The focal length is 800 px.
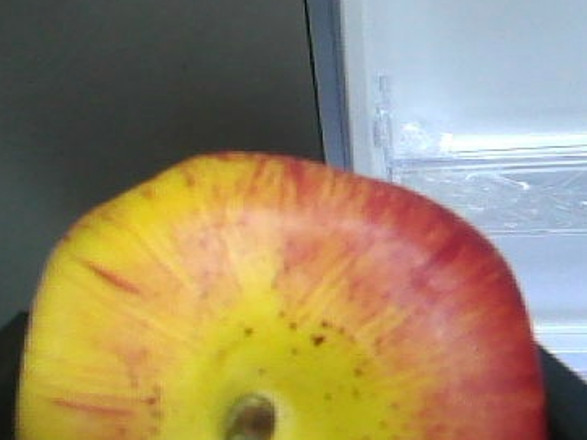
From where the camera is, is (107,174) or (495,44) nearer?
(495,44)

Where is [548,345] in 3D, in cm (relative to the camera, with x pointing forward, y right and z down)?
(77.0, 23.8, 11.6)

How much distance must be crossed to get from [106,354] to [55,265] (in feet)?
0.047

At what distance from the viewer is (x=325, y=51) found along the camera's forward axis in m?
0.509

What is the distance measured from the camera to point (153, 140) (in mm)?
1588

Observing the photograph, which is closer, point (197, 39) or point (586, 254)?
point (586, 254)

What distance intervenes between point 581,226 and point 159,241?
0.498 m

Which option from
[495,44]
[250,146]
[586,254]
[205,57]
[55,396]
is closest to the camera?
[55,396]

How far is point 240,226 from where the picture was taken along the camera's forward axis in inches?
3.60

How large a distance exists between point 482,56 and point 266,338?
47.3 cm

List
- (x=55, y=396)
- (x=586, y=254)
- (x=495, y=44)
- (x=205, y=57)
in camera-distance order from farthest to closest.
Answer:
1. (x=205, y=57)
2. (x=586, y=254)
3. (x=495, y=44)
4. (x=55, y=396)

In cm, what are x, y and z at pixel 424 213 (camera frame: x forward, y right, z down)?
(9.6, 1.6, -0.1)

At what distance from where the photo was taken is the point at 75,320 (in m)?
0.087

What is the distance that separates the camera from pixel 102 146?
159.6 centimetres

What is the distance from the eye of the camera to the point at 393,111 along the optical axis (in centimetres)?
53.5

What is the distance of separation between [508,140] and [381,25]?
0.522 ft

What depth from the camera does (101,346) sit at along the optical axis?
0.086 metres

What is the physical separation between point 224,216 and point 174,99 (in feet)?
5.248

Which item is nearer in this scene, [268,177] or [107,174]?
[268,177]

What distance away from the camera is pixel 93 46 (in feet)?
5.852

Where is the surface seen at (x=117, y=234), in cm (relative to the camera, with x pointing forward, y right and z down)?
(9.2, -2.0, 0.2)

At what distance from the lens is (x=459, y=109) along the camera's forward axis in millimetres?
564

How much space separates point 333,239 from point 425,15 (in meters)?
0.433
